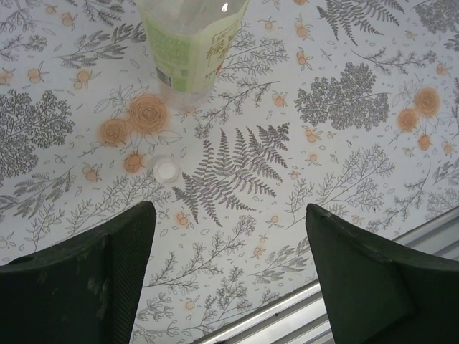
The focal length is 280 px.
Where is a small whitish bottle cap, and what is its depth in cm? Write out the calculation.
Location: (166, 170)
Endpoints: (153, 169), (179, 169)
Size in pixels = 179 − 153 = 26 px
Real size ≈ 2.8 cm
Distance from the camera = focal length × real size / size in pixels = 280 × 2.8 / 26 = 30.2 cm
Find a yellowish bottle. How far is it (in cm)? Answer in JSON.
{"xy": [190, 32], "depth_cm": 15.1}
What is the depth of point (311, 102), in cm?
34.7
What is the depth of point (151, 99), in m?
0.31
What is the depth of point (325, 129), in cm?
34.9
